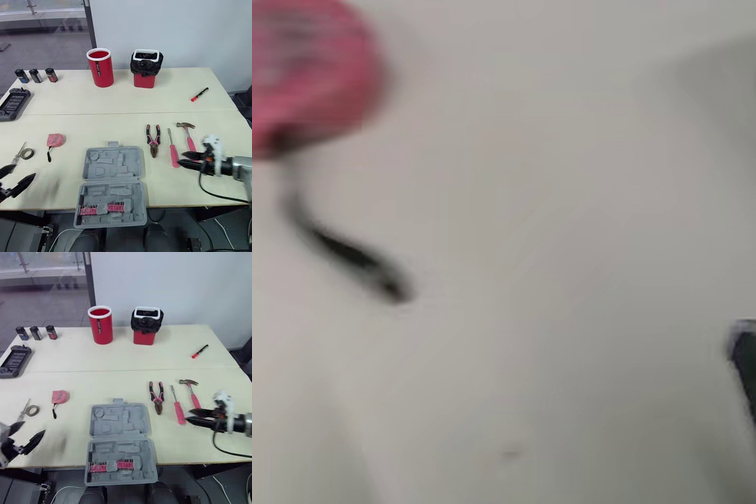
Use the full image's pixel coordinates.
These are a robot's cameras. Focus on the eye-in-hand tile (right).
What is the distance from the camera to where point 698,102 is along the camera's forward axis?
26.6cm

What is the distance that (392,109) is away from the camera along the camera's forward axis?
0.837 feet

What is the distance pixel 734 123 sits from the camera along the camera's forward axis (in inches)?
10.28

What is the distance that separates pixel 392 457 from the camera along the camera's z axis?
0.582 ft

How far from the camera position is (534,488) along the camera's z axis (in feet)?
0.579

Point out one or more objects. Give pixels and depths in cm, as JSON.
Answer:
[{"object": "tape measure", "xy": [269, 69], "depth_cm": 23.3}]

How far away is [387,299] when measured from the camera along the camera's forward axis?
8.07 inches

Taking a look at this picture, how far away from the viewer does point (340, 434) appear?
0.179 meters
